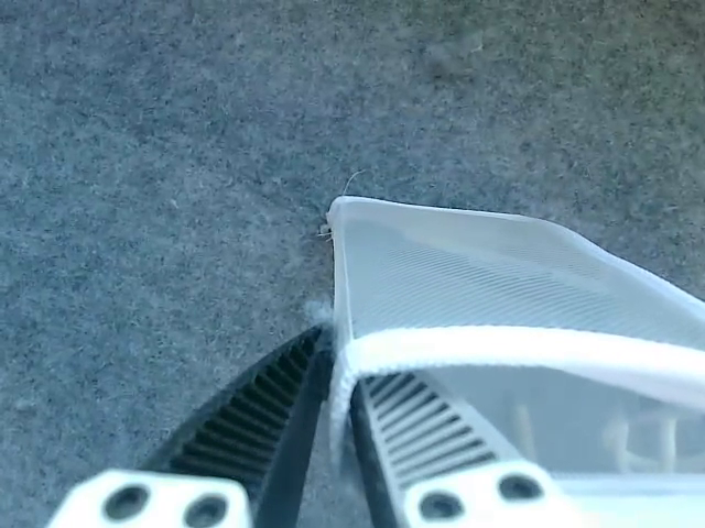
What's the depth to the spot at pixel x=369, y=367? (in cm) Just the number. 10.7
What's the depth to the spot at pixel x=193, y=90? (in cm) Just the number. 30.0
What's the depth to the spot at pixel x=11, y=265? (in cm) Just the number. 28.3
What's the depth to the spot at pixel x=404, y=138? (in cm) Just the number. 30.0
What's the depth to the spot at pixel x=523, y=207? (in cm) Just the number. 29.8
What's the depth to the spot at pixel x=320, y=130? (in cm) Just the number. 29.9
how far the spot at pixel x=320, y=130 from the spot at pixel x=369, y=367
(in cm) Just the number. 21.9
